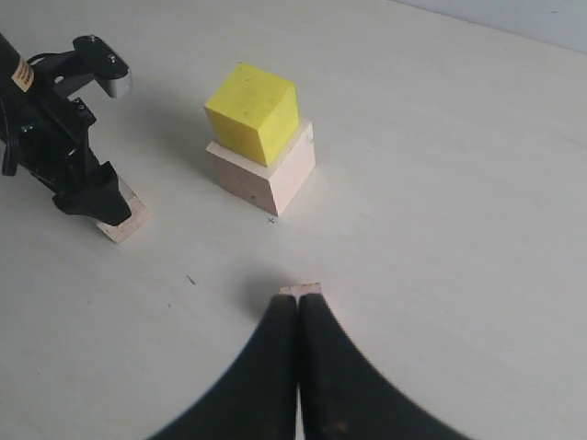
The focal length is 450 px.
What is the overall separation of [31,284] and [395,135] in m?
0.440

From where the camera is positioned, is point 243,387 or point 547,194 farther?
point 547,194

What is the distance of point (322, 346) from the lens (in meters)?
0.089

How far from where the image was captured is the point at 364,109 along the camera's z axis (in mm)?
562

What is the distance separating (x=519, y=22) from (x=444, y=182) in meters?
0.260

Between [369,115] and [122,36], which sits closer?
[369,115]

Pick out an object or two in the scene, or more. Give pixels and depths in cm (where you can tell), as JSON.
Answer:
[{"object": "yellow cube", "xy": [254, 110], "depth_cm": 39.3}, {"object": "small cube", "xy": [302, 289]}, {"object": "large pale wood cube", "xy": [261, 175], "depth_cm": 43.8}]

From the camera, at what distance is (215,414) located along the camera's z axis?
0.223 ft

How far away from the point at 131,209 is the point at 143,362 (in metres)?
0.155

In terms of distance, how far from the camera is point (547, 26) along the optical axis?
1.875ft

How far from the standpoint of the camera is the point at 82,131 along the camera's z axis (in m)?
0.374

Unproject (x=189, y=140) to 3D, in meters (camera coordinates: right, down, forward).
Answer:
(-0.129, -0.100, 0.564)

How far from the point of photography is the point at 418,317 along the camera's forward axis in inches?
17.41

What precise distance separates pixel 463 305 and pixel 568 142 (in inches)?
9.32

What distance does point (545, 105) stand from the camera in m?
0.542

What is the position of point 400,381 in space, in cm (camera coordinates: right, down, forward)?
(9.7, 14.5, 41.8)

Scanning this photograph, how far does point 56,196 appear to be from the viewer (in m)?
0.411

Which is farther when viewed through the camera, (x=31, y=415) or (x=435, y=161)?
(x=435, y=161)
